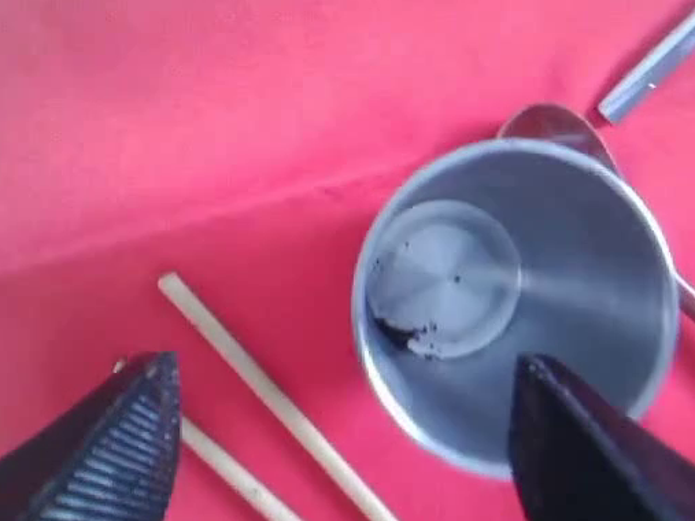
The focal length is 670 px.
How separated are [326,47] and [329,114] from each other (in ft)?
0.073

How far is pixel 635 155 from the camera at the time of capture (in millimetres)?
241

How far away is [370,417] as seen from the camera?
237mm

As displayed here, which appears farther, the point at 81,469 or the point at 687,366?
the point at 687,366

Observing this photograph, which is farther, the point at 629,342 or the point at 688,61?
the point at 688,61

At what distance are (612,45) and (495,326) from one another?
0.108 metres

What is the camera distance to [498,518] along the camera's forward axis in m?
0.242

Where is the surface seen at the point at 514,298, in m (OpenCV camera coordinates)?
(0.059, 0.013, 0.239)

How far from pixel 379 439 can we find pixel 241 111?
12.1 centimetres

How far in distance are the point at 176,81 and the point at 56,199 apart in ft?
0.178

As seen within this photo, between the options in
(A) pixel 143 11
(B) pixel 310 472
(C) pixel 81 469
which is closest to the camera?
(C) pixel 81 469

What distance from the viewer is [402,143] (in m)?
0.233

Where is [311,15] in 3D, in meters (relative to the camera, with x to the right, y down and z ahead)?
(-0.012, -0.082, 0.221)

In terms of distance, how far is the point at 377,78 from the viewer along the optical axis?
22.9cm

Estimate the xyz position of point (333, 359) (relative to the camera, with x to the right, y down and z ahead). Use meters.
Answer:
(-0.005, 0.034, 0.235)

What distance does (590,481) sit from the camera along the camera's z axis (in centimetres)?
9.0

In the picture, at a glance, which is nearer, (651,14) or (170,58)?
(170,58)

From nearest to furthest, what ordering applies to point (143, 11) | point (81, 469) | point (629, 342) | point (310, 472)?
point (81, 469) < point (629, 342) < point (143, 11) < point (310, 472)

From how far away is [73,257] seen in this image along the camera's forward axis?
0.728ft

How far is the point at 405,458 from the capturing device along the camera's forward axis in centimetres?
23.8

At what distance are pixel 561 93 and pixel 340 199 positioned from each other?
87mm

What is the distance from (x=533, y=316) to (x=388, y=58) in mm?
101

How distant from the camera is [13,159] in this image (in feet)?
0.700
